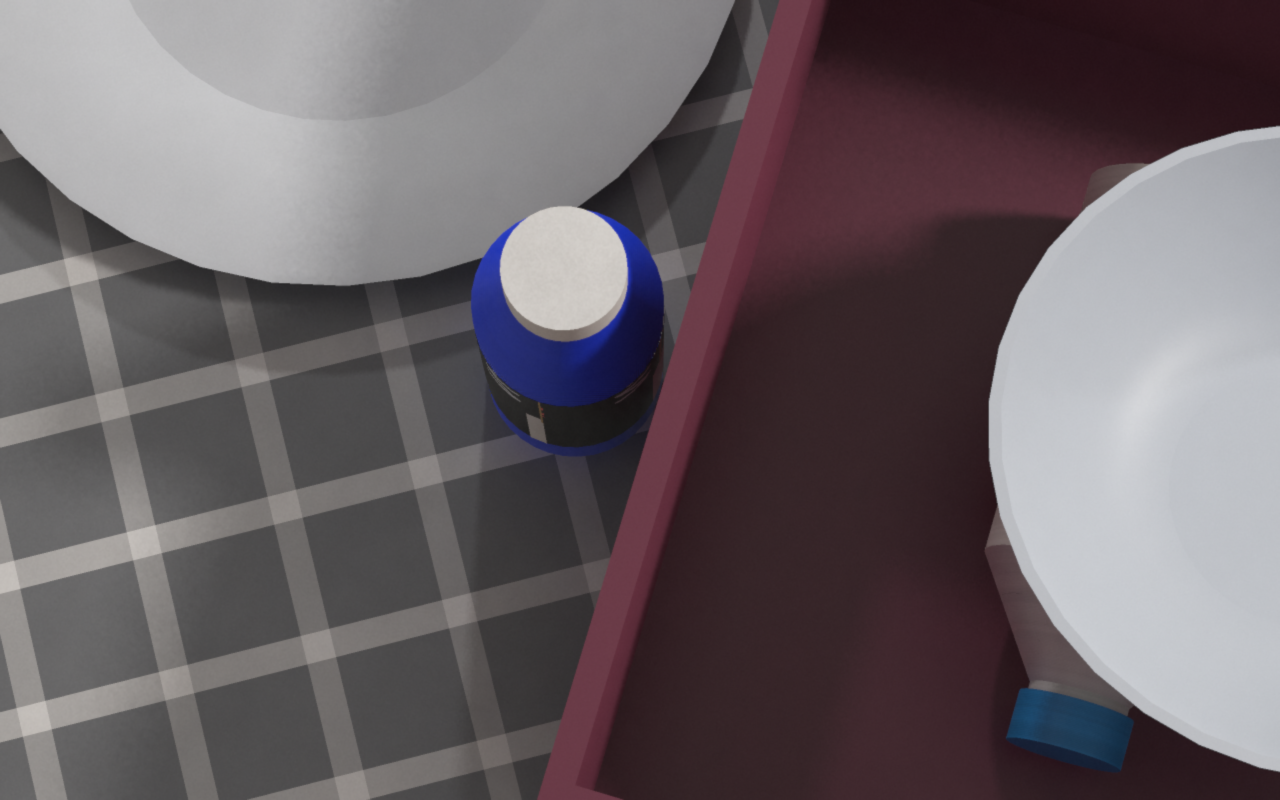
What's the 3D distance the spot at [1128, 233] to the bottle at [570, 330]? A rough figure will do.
0.14 metres

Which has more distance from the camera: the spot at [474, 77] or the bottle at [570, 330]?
the spot at [474, 77]

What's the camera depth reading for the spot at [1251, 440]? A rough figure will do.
0.85 metres

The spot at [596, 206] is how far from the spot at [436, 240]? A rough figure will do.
0.05 metres

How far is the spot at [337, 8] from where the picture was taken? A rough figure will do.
0.95 metres

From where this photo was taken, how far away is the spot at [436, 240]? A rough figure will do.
0.92 metres

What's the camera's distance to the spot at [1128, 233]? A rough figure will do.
0.84 metres

